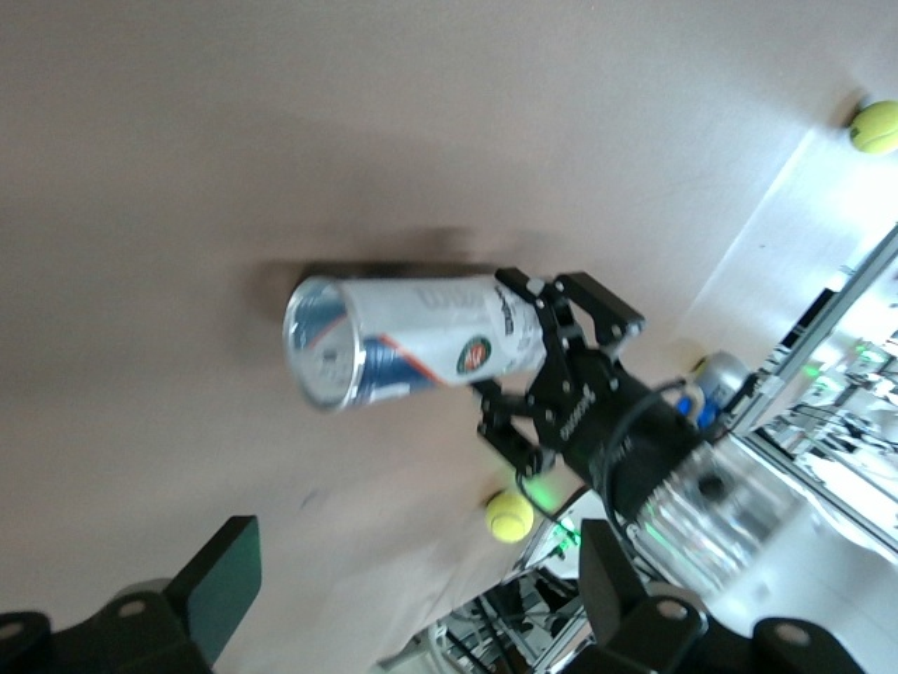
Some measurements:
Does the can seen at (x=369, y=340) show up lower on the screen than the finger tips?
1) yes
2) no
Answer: 2) no
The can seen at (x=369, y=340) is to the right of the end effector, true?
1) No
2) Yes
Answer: 1) No
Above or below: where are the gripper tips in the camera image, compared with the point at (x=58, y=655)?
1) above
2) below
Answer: 1) above
